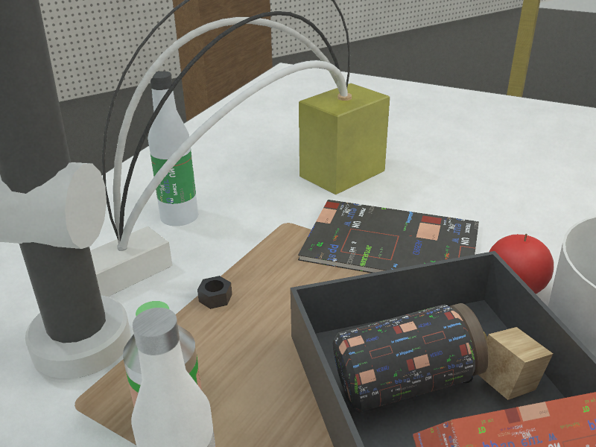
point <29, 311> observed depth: 79.3 centimetres
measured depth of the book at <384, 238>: 90.6 centimetres
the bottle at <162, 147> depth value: 88.7 centimetres
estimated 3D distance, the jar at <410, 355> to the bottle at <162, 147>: 48.0 centimetres
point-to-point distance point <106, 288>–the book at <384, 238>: 39.5 centimetres
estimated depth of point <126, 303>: 80.3 centimetres
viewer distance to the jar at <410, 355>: 60.1 centimetres
